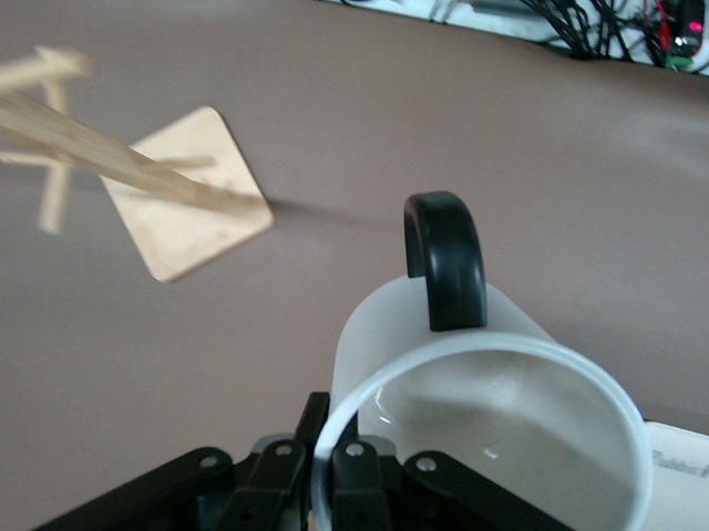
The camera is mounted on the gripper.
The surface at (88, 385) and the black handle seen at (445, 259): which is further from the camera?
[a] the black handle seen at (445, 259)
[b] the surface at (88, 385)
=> b
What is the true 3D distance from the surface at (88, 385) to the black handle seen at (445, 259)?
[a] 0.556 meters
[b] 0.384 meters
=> a
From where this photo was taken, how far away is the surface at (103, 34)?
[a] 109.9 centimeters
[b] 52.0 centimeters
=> b
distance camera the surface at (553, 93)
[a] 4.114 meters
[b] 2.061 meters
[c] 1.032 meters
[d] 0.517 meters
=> d
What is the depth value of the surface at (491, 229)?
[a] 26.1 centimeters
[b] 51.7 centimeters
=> b
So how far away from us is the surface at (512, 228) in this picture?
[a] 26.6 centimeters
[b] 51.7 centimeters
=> b
